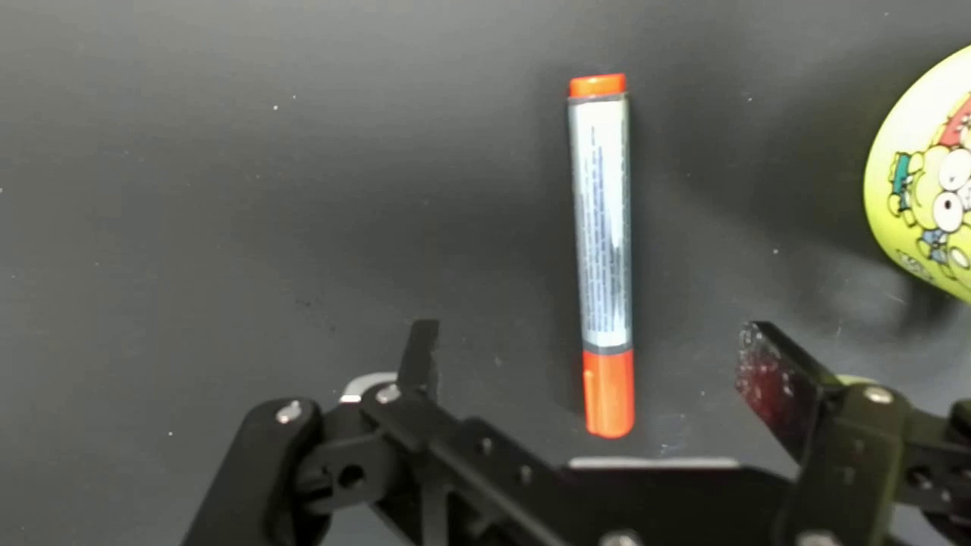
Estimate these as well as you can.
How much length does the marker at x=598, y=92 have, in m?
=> 0.13 m
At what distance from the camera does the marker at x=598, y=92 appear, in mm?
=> 168 mm
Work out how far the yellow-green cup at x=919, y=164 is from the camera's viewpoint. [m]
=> 0.16 m
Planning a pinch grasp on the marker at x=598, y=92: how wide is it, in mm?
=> 17 mm
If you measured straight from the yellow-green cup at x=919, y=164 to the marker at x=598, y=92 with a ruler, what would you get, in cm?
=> 10 cm
